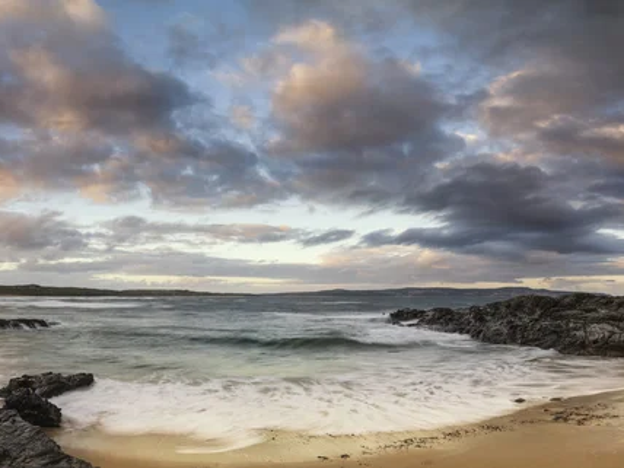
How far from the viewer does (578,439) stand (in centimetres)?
765

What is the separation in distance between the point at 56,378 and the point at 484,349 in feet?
56.6

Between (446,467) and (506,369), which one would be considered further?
(506,369)

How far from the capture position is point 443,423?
913 cm

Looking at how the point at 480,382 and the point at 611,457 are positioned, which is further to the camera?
the point at 480,382

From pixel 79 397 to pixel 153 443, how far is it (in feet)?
13.0

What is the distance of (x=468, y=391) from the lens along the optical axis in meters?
12.2

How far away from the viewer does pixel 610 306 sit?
92.1ft

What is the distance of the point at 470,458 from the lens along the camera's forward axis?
22.6 ft

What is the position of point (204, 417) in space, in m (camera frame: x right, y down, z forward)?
(-2.10, 3.58, 9.24)

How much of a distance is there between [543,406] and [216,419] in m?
6.80

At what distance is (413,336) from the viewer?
28.0m

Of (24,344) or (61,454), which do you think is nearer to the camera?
(61,454)

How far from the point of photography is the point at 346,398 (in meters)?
11.1

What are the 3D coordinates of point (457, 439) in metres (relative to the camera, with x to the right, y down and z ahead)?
(2.30, 3.30, 7.93)

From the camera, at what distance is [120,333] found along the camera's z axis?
2673cm

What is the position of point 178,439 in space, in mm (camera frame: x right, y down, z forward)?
(-2244, 3449, 7920)

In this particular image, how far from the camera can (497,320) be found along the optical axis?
1142 inches

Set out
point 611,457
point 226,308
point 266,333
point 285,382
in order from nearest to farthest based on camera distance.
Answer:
point 611,457, point 285,382, point 266,333, point 226,308

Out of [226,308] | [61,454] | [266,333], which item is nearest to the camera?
[61,454]

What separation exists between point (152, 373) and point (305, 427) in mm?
7150

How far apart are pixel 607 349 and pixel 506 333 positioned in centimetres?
544

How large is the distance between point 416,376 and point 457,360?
13.8 feet
